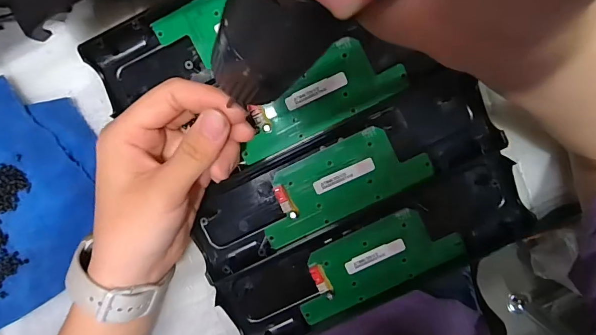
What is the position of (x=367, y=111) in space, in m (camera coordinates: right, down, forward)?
(0.054, -0.043, 0.280)

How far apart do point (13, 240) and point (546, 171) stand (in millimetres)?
431

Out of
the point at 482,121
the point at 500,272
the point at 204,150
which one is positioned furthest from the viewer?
the point at 500,272

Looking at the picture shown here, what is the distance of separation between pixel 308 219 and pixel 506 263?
1.040m

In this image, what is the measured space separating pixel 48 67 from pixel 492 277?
4.020 feet

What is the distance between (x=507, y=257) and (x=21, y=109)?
1.198 m

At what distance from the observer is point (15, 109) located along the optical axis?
0.283m

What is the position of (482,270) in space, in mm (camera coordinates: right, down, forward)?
(583, 326, 1138)

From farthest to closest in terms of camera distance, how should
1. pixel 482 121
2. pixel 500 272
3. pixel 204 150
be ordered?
pixel 500 272, pixel 482 121, pixel 204 150

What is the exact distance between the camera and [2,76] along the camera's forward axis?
0.291 m

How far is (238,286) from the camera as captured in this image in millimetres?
297

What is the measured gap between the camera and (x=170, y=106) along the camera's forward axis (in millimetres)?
201

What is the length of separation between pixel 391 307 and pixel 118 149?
362mm

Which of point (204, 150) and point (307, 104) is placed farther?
point (307, 104)

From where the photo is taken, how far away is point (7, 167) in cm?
29.7

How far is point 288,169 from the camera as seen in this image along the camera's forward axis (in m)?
0.286

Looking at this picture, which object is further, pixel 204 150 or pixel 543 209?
pixel 543 209

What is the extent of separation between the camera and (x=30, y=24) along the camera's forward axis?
9.09 inches

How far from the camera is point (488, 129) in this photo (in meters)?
0.275

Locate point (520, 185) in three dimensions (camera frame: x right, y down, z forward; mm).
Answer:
(180, 15, 291)

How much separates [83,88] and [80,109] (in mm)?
18

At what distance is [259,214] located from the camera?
0.297 m

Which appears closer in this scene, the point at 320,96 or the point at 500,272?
the point at 320,96
